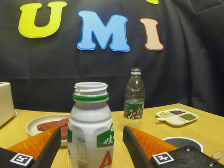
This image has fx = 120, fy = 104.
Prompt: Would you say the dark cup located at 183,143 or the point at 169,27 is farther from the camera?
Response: point at 169,27

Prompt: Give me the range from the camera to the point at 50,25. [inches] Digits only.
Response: 24.2

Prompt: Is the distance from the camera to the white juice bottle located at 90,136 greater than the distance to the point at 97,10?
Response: No

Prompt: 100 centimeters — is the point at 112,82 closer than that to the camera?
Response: Yes

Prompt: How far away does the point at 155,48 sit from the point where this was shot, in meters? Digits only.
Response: 0.841

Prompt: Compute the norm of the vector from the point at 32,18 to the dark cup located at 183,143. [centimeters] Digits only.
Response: 93.9

